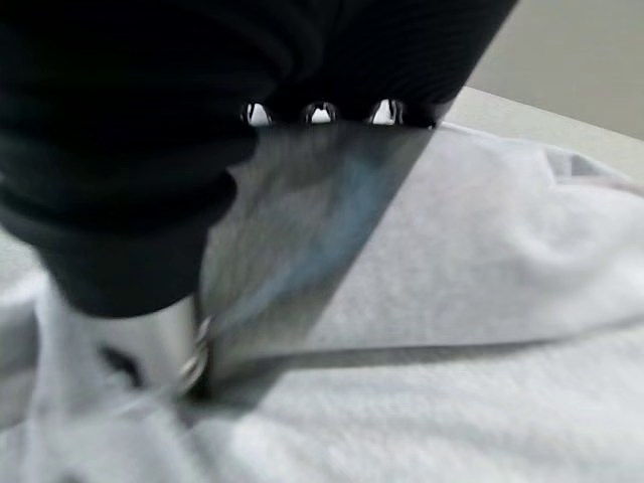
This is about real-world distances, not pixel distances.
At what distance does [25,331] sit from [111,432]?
4.8cm

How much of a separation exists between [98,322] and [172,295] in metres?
0.020

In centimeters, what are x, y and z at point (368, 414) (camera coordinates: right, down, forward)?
(2.0, 5.0, 10.1)

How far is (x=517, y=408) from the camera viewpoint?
0.364 ft

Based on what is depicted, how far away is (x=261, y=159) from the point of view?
12.0 centimetres

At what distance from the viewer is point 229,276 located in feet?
0.379

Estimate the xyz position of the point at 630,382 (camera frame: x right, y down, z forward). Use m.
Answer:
(0.123, 0.048, 0.118)

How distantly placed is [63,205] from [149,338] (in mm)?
40

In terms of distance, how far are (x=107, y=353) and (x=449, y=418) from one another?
10.6cm

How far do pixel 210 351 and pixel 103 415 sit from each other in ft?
0.113

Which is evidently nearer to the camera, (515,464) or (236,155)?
(236,155)

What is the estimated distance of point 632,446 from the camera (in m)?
0.113

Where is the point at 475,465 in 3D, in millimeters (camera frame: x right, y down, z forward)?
(54, 67, 102)

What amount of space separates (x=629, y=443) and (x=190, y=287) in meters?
0.163

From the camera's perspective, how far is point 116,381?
3.71 inches

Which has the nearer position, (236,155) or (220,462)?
(236,155)

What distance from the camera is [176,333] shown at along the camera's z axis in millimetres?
85

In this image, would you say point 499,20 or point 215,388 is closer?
point 499,20

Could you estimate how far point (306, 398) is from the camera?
0.336 feet

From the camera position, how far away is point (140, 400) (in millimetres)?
94

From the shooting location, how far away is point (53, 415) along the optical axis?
0.091 meters
